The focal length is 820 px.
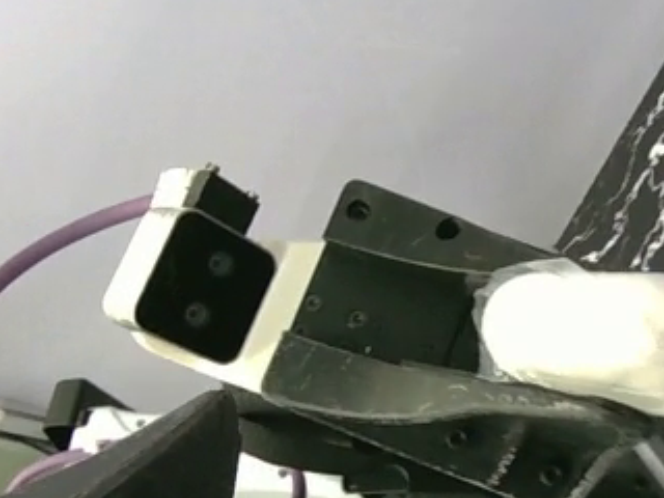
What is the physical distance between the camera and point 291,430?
0.34 metres

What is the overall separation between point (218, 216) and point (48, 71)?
419 millimetres

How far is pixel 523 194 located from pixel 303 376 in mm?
530

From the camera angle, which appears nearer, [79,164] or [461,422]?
[461,422]

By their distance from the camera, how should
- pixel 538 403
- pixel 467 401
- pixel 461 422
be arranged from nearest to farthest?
pixel 538 403
pixel 467 401
pixel 461 422

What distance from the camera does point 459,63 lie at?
67.3 cm

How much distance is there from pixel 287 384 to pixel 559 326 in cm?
10.2

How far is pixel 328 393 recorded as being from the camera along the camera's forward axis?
0.24 m

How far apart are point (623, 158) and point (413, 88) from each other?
0.18 m

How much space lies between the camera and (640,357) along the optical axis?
0.15 m

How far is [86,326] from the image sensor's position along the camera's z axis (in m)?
0.75

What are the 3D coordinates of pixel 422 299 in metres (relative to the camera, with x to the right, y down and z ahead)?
(0.029, 0.016, 0.257)

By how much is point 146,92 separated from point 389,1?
0.20 meters

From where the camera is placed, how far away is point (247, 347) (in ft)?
0.92

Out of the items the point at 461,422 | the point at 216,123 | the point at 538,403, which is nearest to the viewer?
the point at 538,403

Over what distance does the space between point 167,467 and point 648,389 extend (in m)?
0.09

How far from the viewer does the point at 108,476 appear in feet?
0.35

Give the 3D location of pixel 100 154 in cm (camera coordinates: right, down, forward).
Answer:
(-17.7, -7.2, 67.7)

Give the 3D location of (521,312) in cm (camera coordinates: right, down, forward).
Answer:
(4.2, 1.4, 17.4)

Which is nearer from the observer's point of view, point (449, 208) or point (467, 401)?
point (467, 401)

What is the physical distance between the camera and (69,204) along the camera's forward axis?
2.270ft

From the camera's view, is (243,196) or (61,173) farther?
(61,173)

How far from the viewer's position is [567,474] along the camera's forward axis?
0.748 ft
